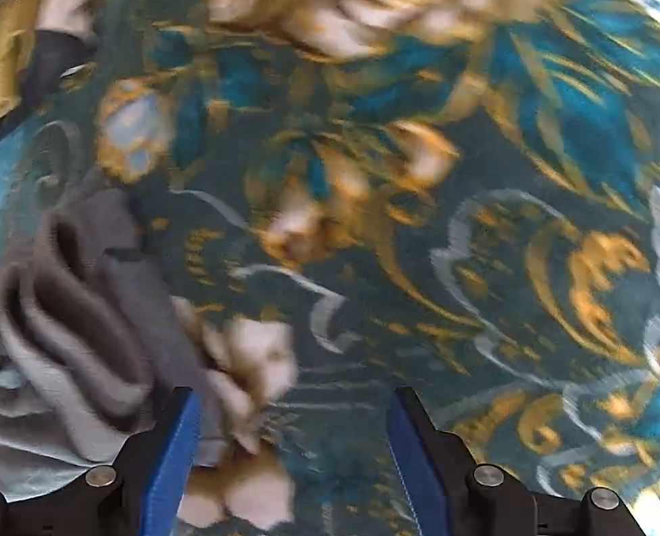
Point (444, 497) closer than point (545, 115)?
Yes.
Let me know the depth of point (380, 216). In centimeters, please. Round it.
19 centimeters.
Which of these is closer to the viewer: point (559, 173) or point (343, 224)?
Point (559, 173).
